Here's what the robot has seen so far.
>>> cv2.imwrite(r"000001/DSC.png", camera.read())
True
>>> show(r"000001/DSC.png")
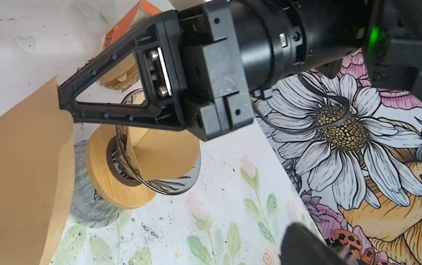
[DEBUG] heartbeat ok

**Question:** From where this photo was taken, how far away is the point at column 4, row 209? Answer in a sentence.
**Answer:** The camera is separated from the point at column 4, row 209 by 17.1 centimetres.

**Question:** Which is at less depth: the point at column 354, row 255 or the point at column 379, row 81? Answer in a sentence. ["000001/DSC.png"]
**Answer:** Of the point at column 354, row 255 and the point at column 379, row 81, the one in front from the camera's view is the point at column 379, row 81.

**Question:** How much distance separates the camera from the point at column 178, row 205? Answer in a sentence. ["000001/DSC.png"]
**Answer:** Measured from the camera, the point at column 178, row 205 is 54.9 centimetres away.

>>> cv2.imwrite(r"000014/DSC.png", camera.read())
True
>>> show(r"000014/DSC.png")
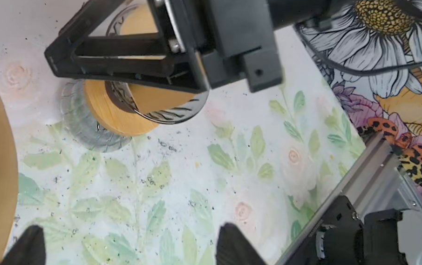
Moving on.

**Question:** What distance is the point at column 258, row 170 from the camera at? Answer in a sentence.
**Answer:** The point at column 258, row 170 lies at roughly 56.0 centimetres from the camera.

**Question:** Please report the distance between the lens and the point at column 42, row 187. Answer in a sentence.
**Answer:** The point at column 42, row 187 has a depth from the camera of 34.8 centimetres.

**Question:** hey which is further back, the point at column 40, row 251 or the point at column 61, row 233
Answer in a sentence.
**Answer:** Looking at the point at column 40, row 251 and the point at column 61, row 233, the one further back is the point at column 61, row 233.

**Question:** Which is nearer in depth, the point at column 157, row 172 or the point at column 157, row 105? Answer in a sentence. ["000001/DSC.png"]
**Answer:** Weighing the point at column 157, row 172 against the point at column 157, row 105 for camera distance, the nearer is the point at column 157, row 105.

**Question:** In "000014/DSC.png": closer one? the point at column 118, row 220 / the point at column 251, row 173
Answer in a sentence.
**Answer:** When the point at column 118, row 220 and the point at column 251, row 173 are compared by distance to the camera, the closer is the point at column 118, row 220.

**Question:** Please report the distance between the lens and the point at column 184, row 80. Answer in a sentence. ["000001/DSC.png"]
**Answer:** The estimated depth of the point at column 184, row 80 from the camera is 18.5 centimetres.

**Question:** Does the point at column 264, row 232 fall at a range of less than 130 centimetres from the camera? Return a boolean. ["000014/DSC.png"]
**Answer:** true

